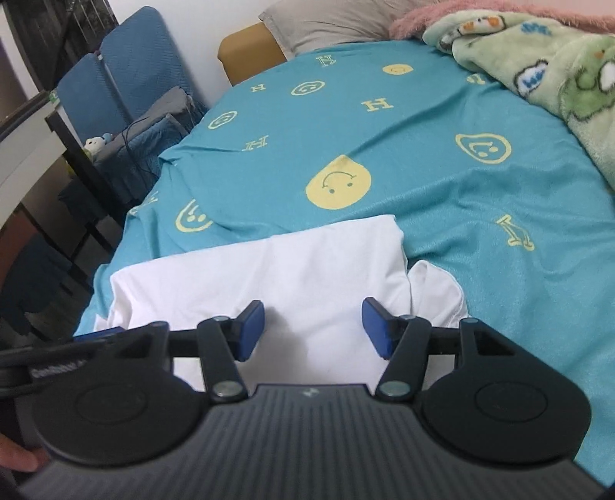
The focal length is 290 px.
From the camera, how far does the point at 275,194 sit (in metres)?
0.321

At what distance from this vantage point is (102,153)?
0.889 m

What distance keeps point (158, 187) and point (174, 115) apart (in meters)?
0.546

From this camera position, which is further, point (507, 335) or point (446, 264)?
point (446, 264)

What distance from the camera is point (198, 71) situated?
1044 millimetres

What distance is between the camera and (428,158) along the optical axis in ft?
0.977

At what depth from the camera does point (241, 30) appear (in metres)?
0.897

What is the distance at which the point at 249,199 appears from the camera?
330mm

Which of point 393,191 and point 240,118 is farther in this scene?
point 240,118

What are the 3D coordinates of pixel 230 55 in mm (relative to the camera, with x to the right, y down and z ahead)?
(-308, -685, 880)

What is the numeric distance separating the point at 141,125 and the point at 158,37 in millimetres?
443

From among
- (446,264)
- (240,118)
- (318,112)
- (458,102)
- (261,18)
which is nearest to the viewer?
(446,264)

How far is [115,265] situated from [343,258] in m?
0.374

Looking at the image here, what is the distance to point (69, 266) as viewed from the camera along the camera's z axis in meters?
0.887

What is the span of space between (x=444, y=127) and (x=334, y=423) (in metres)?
0.391

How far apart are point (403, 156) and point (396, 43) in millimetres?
597

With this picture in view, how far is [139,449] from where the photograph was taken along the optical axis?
1.31 inches

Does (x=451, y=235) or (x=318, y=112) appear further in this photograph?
(x=318, y=112)

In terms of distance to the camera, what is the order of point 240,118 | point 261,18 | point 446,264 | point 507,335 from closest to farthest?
point 507,335, point 446,264, point 240,118, point 261,18

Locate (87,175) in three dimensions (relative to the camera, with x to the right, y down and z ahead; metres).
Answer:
(-0.657, -0.185, 0.627)

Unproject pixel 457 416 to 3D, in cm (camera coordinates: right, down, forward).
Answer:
(2.9, 3.6, 4.4)

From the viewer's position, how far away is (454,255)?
0.657 ft

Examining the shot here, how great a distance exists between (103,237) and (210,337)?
1538mm
